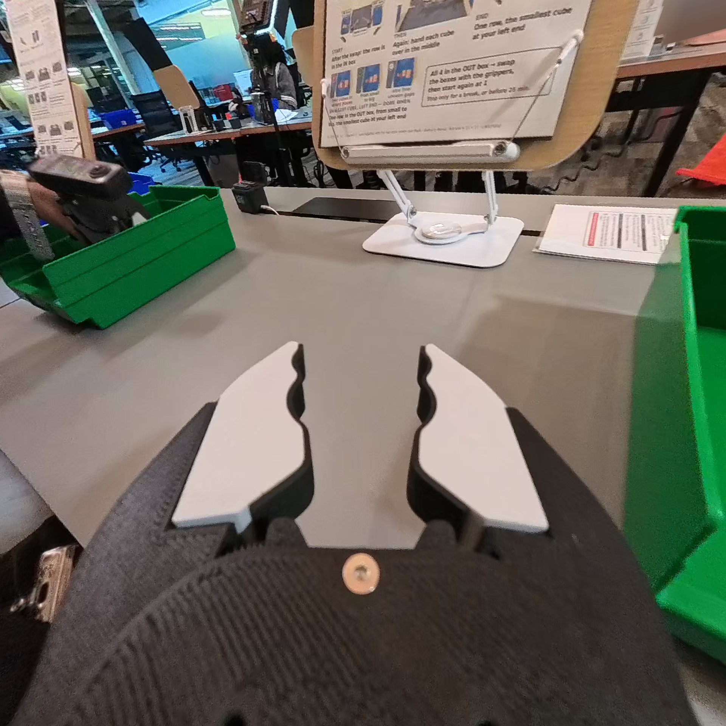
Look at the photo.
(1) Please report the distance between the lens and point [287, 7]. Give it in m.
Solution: Its depth is about 1.628 m.
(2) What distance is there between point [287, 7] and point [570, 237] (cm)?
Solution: Around 220.5 cm.
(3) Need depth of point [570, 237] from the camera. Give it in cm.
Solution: That's 43.8 cm.
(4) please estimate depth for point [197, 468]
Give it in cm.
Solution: Around 7.2 cm.
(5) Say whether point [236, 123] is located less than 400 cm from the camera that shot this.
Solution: yes
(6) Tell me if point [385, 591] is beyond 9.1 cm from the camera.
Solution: no
